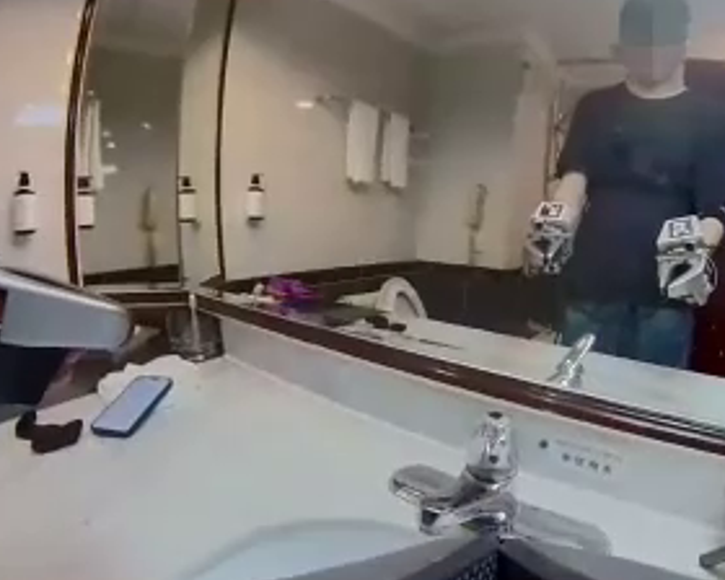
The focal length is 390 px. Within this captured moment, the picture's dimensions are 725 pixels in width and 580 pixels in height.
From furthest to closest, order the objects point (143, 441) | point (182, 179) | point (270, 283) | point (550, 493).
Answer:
1. point (270, 283)
2. point (182, 179)
3. point (143, 441)
4. point (550, 493)

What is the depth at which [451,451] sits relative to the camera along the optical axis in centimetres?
51.1

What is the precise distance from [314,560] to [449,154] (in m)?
2.053

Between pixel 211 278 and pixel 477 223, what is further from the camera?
pixel 477 223

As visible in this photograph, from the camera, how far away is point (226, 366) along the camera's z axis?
0.918 meters

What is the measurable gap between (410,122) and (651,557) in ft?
7.057

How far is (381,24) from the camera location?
186.3 cm

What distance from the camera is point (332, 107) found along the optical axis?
1764 millimetres

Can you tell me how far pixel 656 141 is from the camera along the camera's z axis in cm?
78.5

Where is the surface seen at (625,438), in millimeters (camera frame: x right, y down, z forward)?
(273, 161, 334)

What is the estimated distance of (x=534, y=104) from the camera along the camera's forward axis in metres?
1.909

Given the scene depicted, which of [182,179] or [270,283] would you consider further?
[270,283]

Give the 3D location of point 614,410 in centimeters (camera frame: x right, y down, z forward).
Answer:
(26.4, 12.9, 34.5)

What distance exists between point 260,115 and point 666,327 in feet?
5.305

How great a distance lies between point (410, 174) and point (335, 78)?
0.640 meters

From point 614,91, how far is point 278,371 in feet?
3.658

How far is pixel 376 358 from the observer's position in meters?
0.597

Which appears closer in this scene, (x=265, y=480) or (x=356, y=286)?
(x=265, y=480)

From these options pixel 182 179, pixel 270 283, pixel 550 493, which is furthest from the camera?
pixel 270 283

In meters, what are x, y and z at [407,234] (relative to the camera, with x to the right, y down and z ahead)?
(0.243, -0.313, 2.208)

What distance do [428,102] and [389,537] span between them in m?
2.207

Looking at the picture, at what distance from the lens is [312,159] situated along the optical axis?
173.7 centimetres

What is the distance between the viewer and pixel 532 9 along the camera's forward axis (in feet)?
5.283
